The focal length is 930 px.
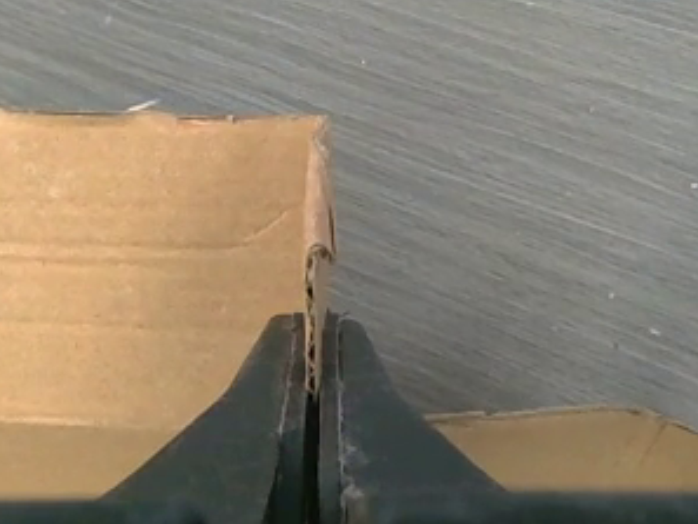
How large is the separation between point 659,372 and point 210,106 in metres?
0.230

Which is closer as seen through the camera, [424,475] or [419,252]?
[424,475]

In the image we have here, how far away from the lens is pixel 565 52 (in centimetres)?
40.6

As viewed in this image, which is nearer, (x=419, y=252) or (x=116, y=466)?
(x=116, y=466)

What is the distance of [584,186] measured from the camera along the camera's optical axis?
386 mm

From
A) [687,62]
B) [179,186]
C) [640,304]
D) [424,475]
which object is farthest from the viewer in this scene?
[687,62]

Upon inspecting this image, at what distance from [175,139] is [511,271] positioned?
0.776ft

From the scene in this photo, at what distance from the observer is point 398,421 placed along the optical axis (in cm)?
9.8

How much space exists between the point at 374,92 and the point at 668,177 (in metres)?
0.132

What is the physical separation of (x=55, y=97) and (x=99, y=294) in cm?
30.8

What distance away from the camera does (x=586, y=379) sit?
36.2 cm

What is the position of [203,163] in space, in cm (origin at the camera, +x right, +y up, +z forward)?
(-2.6, 1.8, 16.5)

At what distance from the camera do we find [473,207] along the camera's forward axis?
39.2cm

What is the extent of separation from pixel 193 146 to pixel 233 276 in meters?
0.024

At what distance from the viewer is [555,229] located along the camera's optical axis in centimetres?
38.2

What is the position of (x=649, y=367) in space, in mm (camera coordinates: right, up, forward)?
(115, -40, 359)

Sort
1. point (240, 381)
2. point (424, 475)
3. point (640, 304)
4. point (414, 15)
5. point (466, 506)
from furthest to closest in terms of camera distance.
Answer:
point (414, 15), point (640, 304), point (240, 381), point (424, 475), point (466, 506)

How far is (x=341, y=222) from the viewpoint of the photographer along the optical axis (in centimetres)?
40.1

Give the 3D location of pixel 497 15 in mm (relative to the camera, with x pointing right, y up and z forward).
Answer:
(68, 113, 419)

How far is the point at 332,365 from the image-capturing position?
0.389 feet

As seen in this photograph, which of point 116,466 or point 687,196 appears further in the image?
point 687,196

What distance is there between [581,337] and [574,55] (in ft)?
0.415

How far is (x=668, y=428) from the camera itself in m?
0.351
